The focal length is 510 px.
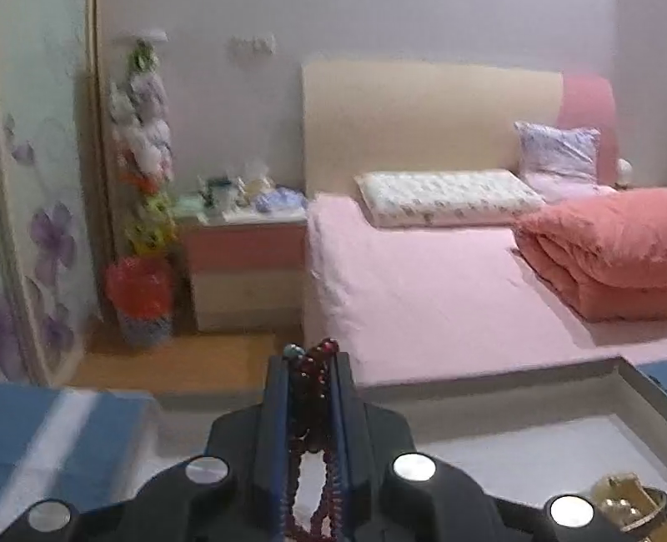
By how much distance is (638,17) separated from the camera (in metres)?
1.999

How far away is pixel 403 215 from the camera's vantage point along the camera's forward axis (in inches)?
67.29

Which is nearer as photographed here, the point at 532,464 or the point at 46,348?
the point at 532,464

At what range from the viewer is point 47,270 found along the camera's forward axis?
4.969ft

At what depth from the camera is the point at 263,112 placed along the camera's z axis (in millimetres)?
2030

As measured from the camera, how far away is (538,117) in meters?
2.051

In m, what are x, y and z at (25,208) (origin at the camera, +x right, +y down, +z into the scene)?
(-0.936, -0.180, 1.352)

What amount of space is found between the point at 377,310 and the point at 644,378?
2.901 ft

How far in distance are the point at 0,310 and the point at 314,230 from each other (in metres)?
1.060

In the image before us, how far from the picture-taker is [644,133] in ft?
7.204

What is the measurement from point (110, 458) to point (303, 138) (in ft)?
6.142

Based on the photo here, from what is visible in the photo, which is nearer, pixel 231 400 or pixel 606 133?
pixel 231 400

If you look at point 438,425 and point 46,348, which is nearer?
point 438,425

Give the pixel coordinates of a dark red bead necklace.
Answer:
(321, 503)

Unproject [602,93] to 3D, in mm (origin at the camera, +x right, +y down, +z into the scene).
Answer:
(1263, -804, 2050)

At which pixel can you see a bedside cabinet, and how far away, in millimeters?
[240, 269], 1873 millimeters

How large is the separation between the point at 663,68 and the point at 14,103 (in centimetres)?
284.4

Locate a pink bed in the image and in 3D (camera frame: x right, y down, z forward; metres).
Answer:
(444, 286), at (0.285, 0.041, 1.296)

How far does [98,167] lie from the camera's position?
76.02 inches

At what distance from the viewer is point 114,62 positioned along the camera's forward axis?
1.814 metres
